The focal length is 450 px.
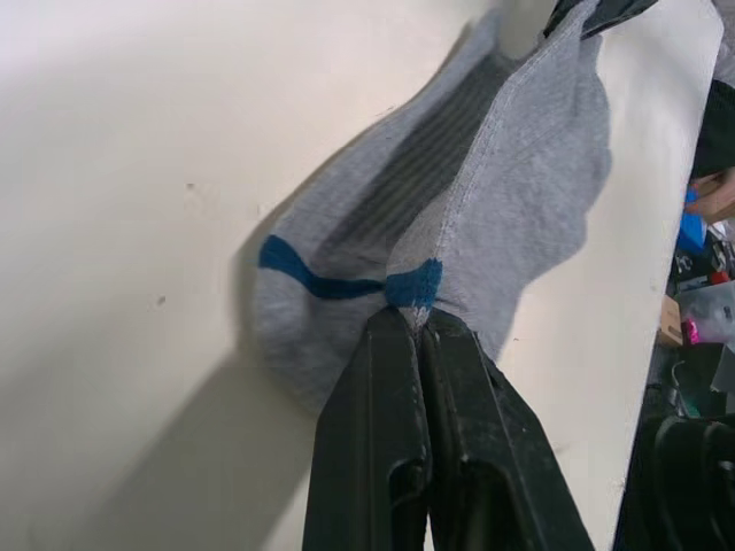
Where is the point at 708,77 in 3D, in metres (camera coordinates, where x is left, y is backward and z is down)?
(-0.319, -0.417, -0.183)

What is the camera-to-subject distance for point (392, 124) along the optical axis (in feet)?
0.513

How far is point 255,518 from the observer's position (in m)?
0.100

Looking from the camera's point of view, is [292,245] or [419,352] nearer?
[419,352]

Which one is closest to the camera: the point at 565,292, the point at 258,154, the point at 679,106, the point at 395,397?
the point at 395,397

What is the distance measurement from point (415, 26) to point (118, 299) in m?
0.157

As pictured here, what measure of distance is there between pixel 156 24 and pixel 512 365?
0.491ft

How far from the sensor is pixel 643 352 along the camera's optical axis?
0.211 metres

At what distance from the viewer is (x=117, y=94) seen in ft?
0.363

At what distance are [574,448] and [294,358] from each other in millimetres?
118

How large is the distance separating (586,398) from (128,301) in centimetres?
16.5

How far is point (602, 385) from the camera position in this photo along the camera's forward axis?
0.185 m

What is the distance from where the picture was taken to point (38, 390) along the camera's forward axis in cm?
8.6

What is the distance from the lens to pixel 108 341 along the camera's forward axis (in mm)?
95

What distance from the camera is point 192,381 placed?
10.1 centimetres

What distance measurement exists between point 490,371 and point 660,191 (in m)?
0.271

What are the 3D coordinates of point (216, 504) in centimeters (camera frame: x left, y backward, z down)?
(3.2, -9.7, 4.9)

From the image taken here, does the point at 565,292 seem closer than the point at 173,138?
No

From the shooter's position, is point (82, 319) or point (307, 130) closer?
point (82, 319)

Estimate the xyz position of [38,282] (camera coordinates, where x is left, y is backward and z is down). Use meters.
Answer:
(0.066, -0.091, 0.002)

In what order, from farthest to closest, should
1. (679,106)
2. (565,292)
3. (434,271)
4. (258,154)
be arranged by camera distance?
(679,106) → (565,292) → (258,154) → (434,271)

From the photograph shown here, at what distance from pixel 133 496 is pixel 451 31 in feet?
0.670

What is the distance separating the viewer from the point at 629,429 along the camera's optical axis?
0.618 ft
